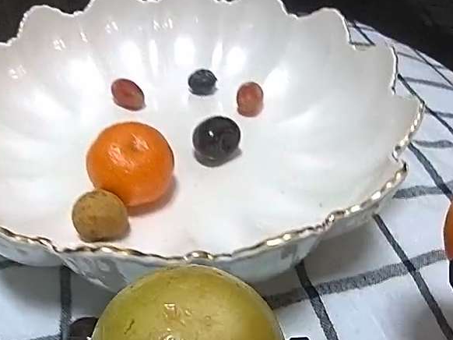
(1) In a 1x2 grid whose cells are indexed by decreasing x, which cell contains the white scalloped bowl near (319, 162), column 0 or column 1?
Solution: Column 0
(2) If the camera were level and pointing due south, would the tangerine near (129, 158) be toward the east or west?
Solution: East
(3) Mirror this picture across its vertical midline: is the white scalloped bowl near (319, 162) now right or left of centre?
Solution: Left
